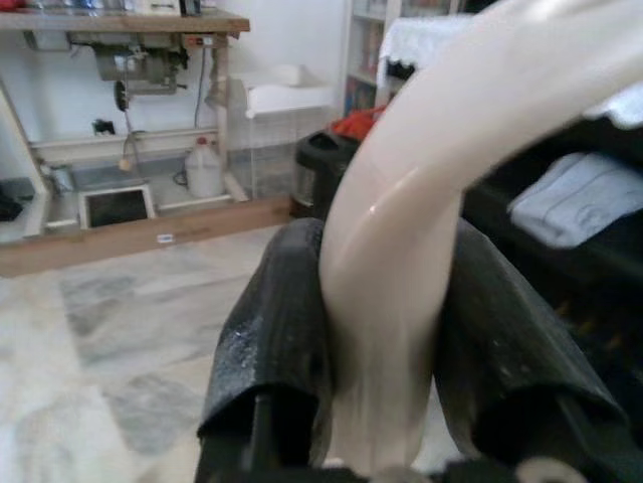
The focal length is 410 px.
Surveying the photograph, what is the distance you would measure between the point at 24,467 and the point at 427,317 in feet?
3.487

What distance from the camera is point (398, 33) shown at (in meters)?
1.110

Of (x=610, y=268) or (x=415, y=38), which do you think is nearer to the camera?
(x=610, y=268)

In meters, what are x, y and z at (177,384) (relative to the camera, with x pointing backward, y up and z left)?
(-0.975, -0.357, 0.348)

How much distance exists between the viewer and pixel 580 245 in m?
0.766

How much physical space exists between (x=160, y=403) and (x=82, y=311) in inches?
16.45

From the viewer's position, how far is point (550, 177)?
0.839 metres

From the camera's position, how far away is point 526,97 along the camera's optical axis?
68 mm

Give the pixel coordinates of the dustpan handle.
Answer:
(423, 232)

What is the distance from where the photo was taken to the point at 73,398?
3.046 feet

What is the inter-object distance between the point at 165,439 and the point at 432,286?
97.8cm

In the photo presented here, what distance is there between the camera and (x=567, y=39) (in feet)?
0.210

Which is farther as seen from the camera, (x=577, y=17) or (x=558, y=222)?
(x=558, y=222)

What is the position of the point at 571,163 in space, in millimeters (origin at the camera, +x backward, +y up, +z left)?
(-841, 151, -518)

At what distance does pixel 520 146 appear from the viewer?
7.4cm

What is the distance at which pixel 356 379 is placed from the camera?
0.236ft

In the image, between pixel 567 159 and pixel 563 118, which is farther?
pixel 567 159

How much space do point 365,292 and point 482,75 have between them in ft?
0.144
